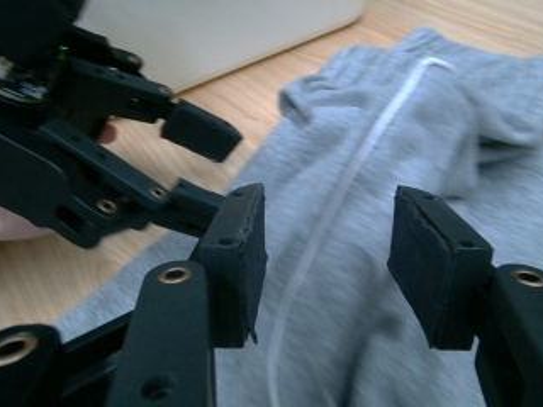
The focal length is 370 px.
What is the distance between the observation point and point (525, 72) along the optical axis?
18.7 centimetres

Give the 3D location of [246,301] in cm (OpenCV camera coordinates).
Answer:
(-0.5, 2.1, 8.0)

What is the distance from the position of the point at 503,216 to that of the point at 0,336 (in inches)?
7.92

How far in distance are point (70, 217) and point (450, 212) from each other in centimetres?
12.7

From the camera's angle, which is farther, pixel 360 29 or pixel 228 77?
pixel 360 29

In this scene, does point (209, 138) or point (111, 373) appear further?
point (209, 138)

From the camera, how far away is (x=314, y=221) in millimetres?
163

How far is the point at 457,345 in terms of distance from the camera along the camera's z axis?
79 mm

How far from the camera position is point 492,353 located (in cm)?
6.7

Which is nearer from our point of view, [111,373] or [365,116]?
[111,373]

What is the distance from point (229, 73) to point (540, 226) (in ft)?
0.77

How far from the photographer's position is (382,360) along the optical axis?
0.452 feet

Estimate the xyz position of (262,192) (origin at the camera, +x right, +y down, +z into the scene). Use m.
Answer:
(-0.002, -0.003, 0.108)

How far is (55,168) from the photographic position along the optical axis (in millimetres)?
126

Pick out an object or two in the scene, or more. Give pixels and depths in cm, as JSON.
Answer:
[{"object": "white drawstring", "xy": [369, 143], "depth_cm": 17.0}, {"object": "garment", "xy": [491, 170], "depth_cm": 19.1}]

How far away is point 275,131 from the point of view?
0.689 feet

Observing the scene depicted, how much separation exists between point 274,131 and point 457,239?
150mm

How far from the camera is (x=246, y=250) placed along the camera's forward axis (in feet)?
0.26
